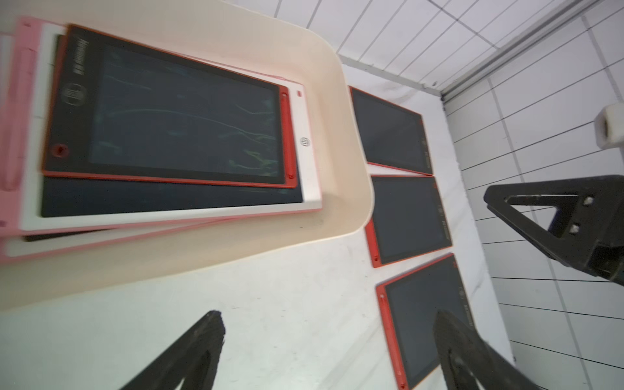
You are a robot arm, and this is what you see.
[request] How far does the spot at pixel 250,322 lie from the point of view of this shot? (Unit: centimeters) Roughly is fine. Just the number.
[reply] 24
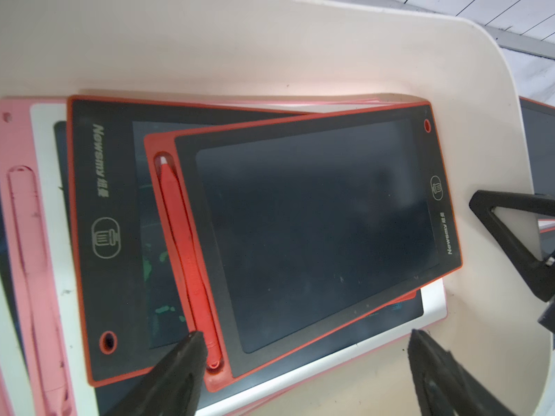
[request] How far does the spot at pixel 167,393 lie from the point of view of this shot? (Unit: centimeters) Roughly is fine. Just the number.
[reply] 7
